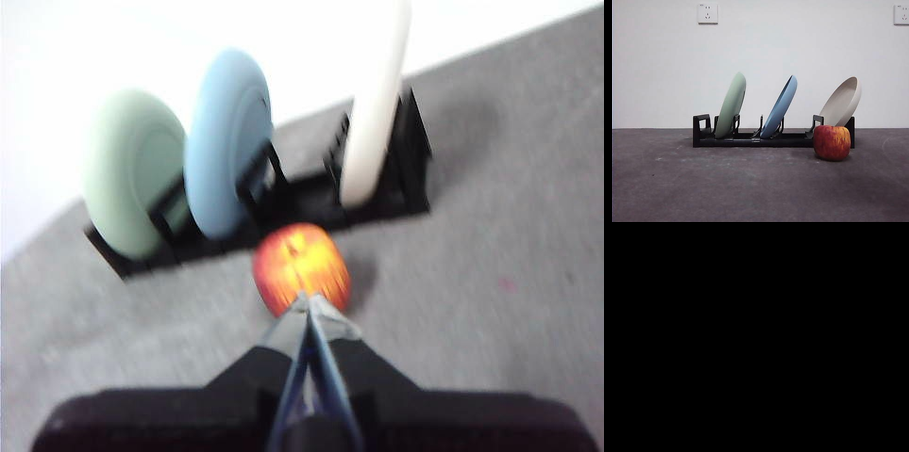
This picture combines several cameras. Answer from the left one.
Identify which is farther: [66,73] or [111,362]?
[66,73]

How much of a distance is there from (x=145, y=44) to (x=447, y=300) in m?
0.753

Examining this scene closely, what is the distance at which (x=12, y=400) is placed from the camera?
0.430 m

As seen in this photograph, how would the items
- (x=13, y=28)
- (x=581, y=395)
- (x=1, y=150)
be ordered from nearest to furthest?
(x=581, y=395)
(x=13, y=28)
(x=1, y=150)

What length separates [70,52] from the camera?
0.840 meters

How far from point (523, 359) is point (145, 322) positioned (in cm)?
35.8

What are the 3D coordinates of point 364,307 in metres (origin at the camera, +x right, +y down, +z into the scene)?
(0.042, 0.064, 0.327)

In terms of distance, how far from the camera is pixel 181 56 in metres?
0.798

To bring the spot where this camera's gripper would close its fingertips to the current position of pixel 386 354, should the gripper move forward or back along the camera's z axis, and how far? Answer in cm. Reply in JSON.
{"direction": "forward", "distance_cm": 14.9}

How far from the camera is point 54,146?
3.227 feet

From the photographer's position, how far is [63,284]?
62.8cm

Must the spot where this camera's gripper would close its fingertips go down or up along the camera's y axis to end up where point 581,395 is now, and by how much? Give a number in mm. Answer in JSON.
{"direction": "down", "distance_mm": 59}

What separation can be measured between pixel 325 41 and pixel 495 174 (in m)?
0.450

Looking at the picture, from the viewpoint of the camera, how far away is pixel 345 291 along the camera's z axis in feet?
1.046

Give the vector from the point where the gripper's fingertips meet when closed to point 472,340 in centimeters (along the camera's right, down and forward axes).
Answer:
(10.0, 4.6, 12.9)

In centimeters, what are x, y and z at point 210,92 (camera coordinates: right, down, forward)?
(-8.6, -11.4, 36.7)

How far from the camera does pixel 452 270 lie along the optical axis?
319 millimetres

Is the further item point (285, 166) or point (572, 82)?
point (285, 166)

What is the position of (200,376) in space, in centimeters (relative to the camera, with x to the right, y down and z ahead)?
(-8.7, 12.2, 34.1)

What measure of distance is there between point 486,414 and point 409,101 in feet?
1.299

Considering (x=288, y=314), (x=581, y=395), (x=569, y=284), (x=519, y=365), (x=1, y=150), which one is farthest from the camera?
(x=1, y=150)

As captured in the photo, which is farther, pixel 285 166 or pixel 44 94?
pixel 44 94

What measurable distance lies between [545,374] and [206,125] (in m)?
0.305

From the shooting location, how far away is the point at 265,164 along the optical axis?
1.641ft

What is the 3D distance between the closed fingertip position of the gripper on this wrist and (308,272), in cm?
16.3

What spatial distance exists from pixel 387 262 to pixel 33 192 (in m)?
0.994

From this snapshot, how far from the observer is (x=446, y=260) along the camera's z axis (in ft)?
1.080
